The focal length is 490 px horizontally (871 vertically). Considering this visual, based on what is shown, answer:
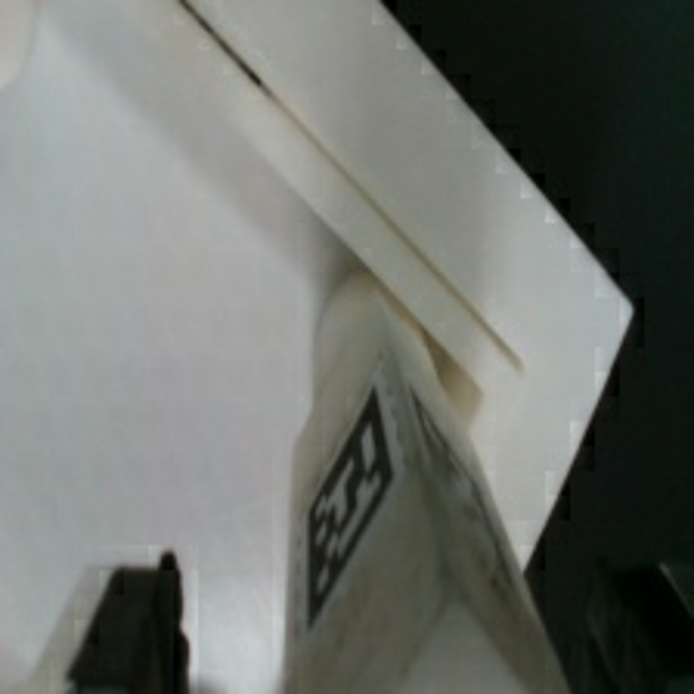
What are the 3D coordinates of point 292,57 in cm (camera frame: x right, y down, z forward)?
(-1.2, -3.4, 10.3)

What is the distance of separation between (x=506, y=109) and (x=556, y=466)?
55mm

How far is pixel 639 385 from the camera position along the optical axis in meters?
0.153

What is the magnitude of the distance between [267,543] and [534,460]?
0.080 metres

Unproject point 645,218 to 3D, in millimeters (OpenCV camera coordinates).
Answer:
(86, -20, 143)

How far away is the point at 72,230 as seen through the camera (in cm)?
13.1

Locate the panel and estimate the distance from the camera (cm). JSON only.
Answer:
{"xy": [156, 311], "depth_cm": 13.7}

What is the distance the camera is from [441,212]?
4.35 inches

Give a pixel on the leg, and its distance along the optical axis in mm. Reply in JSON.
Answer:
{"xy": [388, 466], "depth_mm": 77}

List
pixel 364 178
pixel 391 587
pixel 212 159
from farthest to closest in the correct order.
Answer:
pixel 212 159 → pixel 364 178 → pixel 391 587

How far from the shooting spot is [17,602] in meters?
0.151

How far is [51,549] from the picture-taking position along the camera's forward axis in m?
0.149

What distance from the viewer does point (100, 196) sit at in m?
0.130

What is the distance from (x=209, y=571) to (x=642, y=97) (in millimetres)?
149

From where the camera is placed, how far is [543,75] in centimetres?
13.3

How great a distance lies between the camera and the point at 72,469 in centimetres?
14.4

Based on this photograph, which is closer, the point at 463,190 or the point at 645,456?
the point at 463,190

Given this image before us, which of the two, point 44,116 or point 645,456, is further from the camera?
point 645,456

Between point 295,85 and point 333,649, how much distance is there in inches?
2.61
